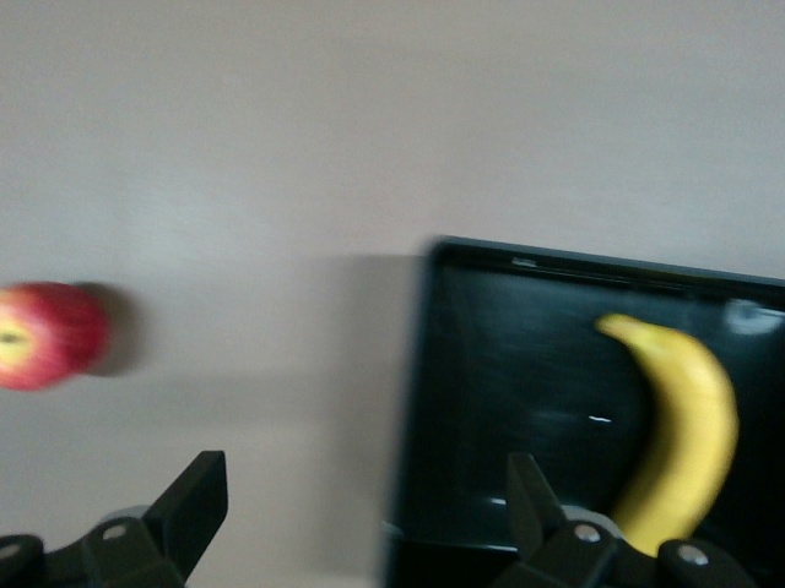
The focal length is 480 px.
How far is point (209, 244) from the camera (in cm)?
34.3
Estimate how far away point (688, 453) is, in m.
0.321
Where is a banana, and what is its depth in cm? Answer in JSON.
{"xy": [677, 483], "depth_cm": 32.3}
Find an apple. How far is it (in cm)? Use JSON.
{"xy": [53, 324], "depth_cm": 29.3}
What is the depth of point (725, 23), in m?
0.331
